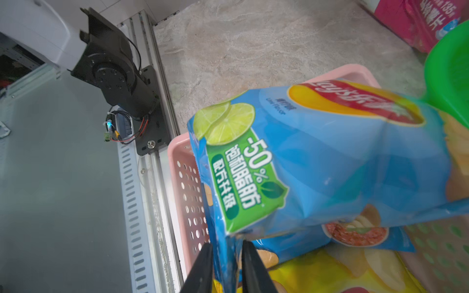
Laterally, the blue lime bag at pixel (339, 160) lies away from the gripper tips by 5.1 centimeters right.
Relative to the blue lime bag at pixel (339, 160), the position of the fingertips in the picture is lower.
